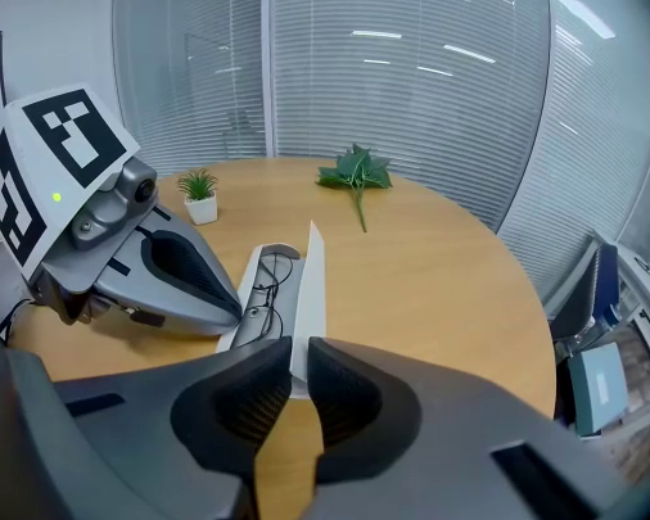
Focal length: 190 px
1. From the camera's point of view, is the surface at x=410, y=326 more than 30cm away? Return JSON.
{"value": false}
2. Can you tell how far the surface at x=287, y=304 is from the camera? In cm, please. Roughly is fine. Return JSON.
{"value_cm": 20}
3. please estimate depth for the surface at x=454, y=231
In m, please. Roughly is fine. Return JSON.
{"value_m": 0.38}
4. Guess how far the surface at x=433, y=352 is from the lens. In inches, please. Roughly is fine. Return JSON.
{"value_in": 7}
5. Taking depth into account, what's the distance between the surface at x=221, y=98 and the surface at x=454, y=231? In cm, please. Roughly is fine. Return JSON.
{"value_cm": 107}
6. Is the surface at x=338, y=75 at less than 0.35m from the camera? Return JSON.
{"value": false}
